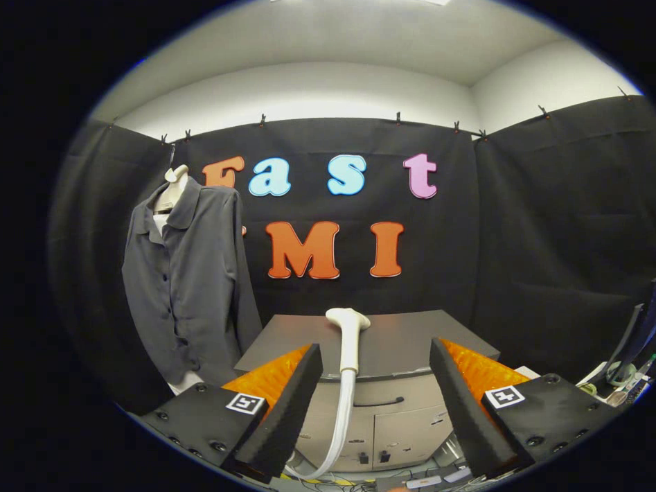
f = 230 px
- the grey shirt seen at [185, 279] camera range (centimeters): 48.7
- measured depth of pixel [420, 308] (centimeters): 120.5
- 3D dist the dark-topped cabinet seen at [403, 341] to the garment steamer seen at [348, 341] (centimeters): 14.1
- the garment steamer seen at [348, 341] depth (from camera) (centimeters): 43.9
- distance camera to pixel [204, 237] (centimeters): 49.3
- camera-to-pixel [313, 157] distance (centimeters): 117.1
